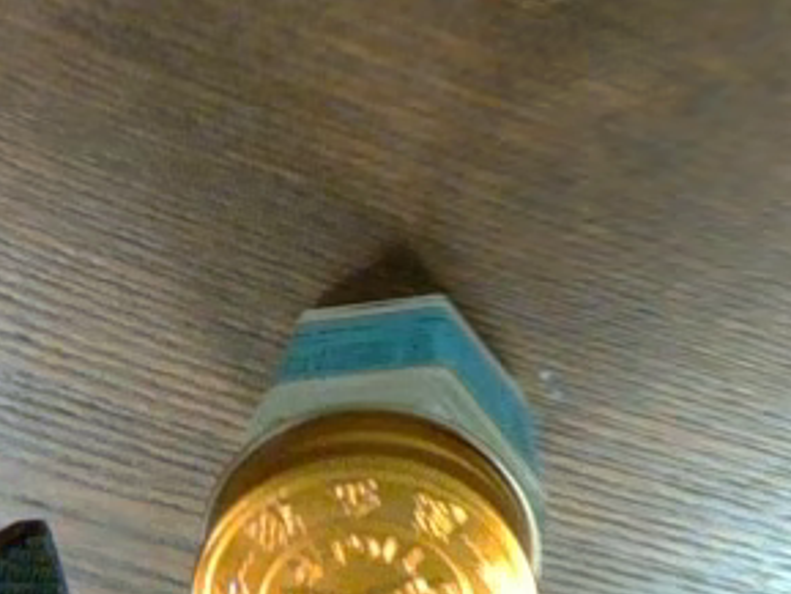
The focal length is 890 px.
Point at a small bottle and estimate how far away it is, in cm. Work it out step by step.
Location: (365, 589)
Opposite edges: (213, 496), (540, 530)
Size in the image = √((540 - 213)² + (530 - 496)²) = 329 px
Physical size ≈ 3.8 cm
Depth = focal length × physical size / size in the image = 890 × 3.8 / 329 = 10.3 cm
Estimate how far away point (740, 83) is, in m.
0.138
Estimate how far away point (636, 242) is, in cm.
14.3
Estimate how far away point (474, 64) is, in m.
0.135
